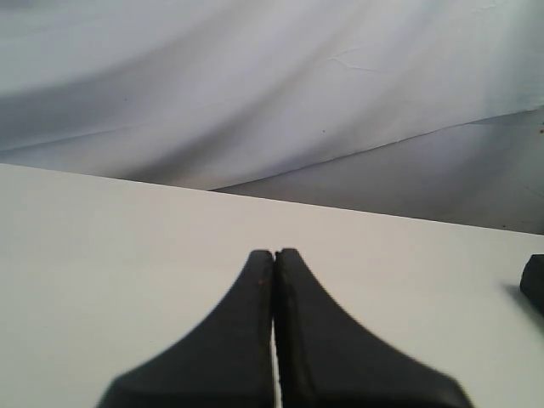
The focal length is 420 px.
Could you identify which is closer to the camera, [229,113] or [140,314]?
[140,314]

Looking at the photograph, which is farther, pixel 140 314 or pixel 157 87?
pixel 157 87

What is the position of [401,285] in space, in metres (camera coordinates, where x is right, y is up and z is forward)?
(0.162, -0.123, 0.519)

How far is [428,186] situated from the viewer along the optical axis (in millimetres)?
954

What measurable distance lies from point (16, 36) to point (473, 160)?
3.152 feet

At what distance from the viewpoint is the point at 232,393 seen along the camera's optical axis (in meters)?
0.05

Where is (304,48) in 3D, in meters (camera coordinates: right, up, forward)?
(0.067, 0.267, 0.823)

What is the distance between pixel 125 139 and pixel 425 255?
0.62 m

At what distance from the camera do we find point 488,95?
876mm

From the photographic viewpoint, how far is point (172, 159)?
2.926 ft

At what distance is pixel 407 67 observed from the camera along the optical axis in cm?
84.8

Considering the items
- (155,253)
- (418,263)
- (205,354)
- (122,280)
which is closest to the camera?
(205,354)

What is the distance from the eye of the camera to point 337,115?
2.872ft

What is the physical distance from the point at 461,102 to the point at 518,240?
0.33 m

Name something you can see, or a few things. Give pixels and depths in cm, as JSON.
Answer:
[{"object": "case", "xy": [536, 286], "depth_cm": 50.1}]

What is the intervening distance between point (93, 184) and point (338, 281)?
0.40 meters

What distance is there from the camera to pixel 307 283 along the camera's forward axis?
0.312 feet

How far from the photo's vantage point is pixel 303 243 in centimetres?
57.7
